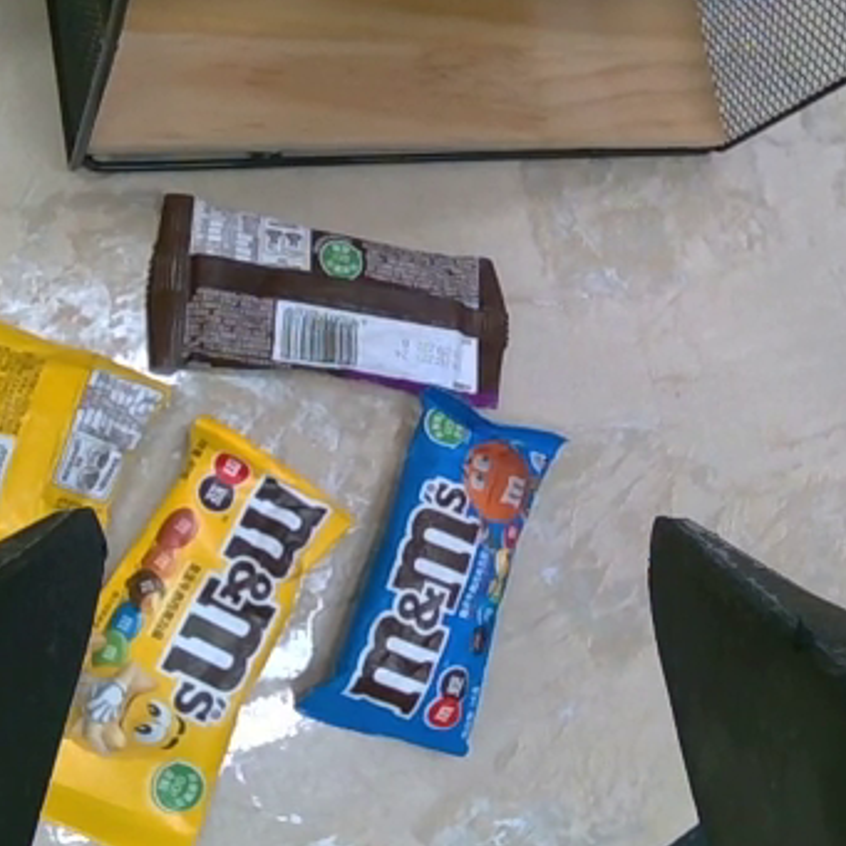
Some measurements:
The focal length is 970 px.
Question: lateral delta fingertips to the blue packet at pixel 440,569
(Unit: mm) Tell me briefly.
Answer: Something like 14 mm right.

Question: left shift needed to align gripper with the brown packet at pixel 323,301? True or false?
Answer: true

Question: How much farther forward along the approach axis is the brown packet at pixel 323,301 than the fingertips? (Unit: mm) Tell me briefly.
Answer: 174 mm along the approach axis.

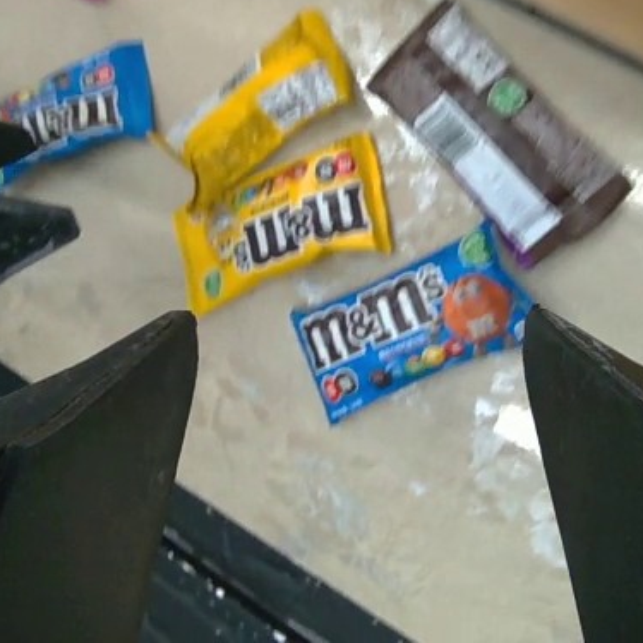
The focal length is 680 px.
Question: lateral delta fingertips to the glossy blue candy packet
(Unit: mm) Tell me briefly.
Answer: Something like 24 mm right.

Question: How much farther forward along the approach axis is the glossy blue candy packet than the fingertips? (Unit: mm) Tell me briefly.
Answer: 94 mm along the approach axis.

